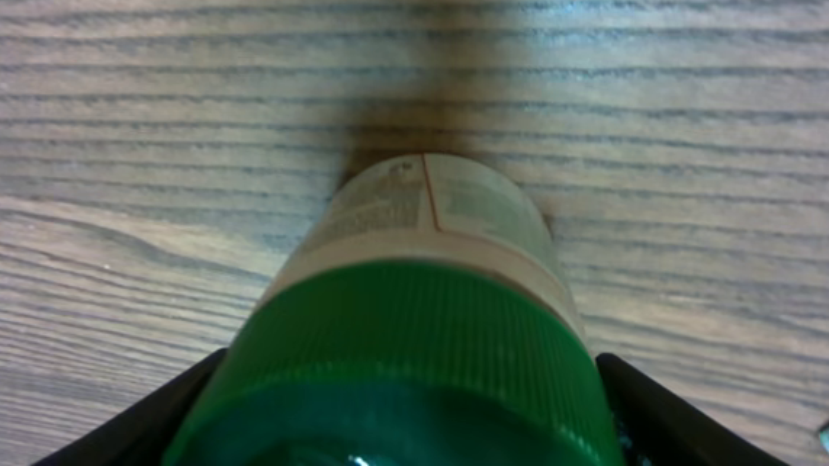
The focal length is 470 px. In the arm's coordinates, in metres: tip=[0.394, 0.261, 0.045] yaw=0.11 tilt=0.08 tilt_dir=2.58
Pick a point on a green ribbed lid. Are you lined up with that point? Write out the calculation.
Green ribbed lid: pixel (391, 330)
Going straight down, the gripper lands at: (432, 258)
Offset right in the picture ≈ -0.002 m
Offset up in the picture ≈ 0.029 m, ignoring height (the point only appears below the landing spot because of the viewpoint)
Picture right, in the arm's axes = (cos(yaw), sin(yaw)) = (cos(0.11), sin(0.11)) = (0.994, 0.110)
Picture up, in the arm's axes = (-sin(yaw), cos(yaw)) = (-0.110, 0.994)
Move = offset right × picture right + offset up × picture up = -0.002 × (0.994, 0.110) + 0.029 × (-0.110, 0.994) = (-0.005, 0.029) m
Goal = tip + move = (0.394, 0.261) + (-0.005, 0.029) = (0.389, 0.290) m
Distance to move = √((-0.005)² + 0.029²) = 0.029 m
Lined up (within 0.02 m)? 0.029 ≥ 0.02, so no
